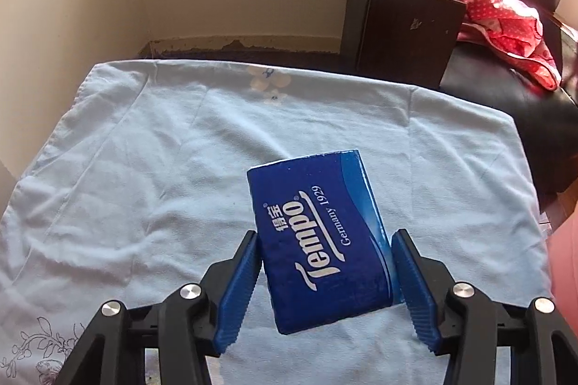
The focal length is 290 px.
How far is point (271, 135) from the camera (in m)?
0.246
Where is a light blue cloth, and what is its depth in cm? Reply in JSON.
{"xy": [132, 197], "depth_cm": 19.3}
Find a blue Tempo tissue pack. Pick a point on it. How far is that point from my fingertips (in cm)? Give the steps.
Where the fingertips would meet: pixel (327, 239), depth ≈ 13.1 cm
Blue Tempo tissue pack: pixel (329, 267), depth ≈ 10.5 cm
Ahead = object depth - fingertip depth = 10.5 - 13.1 = -2.6 cm
Right of the fingertips ≈ 0.1 cm
Down from the fingertips ≈ 0.4 cm
Distance = sqrt(ahead^2 + right^2 + down^2) = sqrt((-2.6)^2 + 0.1^2 + 0.4^2) = 2.6 cm
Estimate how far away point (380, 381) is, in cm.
13.3
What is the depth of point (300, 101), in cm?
27.7
